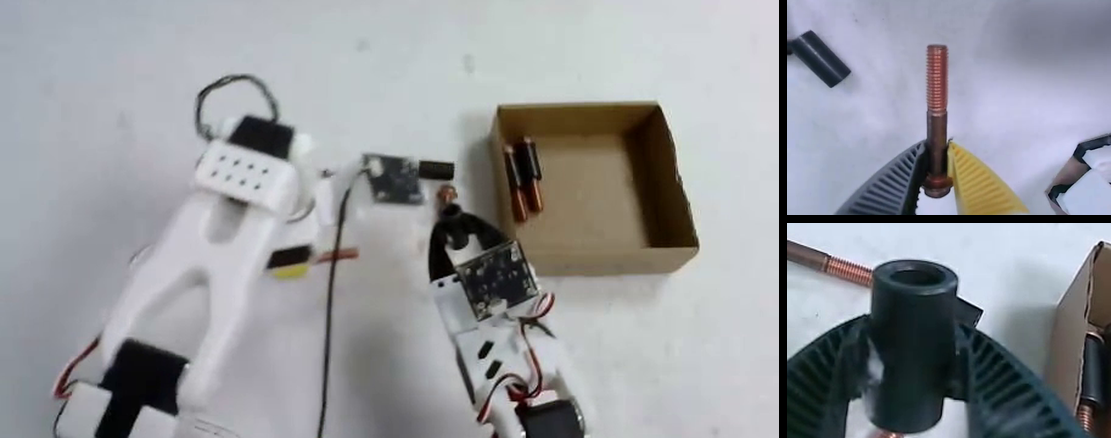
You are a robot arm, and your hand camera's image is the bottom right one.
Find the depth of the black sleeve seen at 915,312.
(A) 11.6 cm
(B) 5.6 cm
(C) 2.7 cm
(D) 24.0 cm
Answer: A
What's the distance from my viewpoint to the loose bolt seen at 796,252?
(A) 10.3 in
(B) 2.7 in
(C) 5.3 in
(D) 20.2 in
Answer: A
